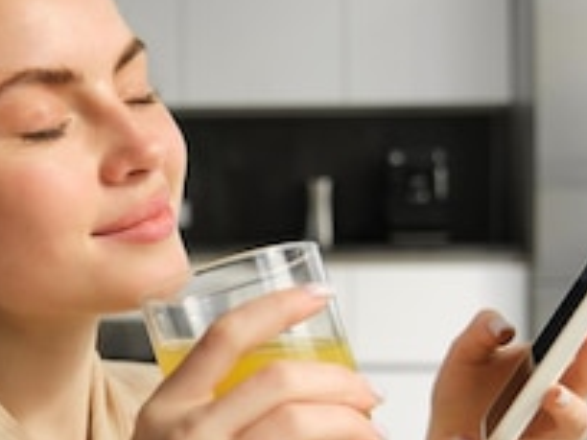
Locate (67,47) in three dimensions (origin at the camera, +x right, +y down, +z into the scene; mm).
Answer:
(-138, -106, 888)

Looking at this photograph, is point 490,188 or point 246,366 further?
point 490,188

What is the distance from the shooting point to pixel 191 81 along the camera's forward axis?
18.3 feet

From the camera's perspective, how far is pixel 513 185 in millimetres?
5719

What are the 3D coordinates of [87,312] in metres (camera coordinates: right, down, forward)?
(-0.13, 0.06, 0.89)

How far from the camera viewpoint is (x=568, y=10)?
5.12m

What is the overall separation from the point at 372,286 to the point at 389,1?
42.8 inches

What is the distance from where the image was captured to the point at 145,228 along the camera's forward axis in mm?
869

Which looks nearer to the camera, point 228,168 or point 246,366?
point 246,366

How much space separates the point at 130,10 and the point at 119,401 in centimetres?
449

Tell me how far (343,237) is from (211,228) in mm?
545

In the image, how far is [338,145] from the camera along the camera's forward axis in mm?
6056

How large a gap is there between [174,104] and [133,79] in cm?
473

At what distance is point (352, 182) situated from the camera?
6066 mm

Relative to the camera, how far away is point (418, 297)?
17.4 ft

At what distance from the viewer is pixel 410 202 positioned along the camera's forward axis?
577 centimetres

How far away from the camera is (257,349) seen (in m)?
0.79

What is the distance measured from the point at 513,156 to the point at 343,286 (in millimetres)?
876

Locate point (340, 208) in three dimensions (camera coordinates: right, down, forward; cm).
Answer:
(19, -5, 609)

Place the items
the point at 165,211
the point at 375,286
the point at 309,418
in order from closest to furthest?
the point at 309,418 → the point at 165,211 → the point at 375,286

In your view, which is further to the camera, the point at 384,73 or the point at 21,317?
the point at 384,73

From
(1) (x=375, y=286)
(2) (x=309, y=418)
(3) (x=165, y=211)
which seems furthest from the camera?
(1) (x=375, y=286)

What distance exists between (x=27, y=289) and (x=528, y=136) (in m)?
4.58
